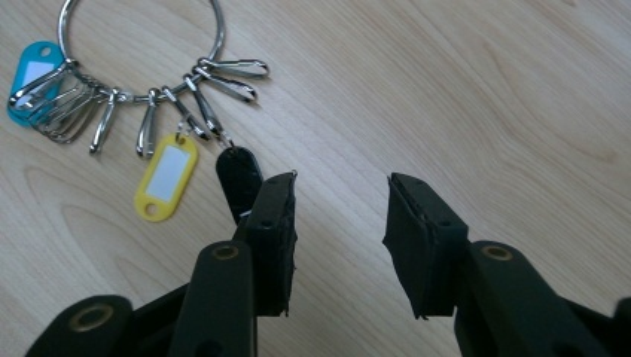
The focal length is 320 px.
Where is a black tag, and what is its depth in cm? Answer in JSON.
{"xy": [240, 174], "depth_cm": 16.6}
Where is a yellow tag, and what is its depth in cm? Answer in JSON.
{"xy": [174, 159], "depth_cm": 16.8}
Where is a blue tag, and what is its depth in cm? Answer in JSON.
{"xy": [42, 57], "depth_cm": 17.1}
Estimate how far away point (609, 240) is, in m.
0.177
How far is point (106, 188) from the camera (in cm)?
16.6
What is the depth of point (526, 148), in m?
0.181
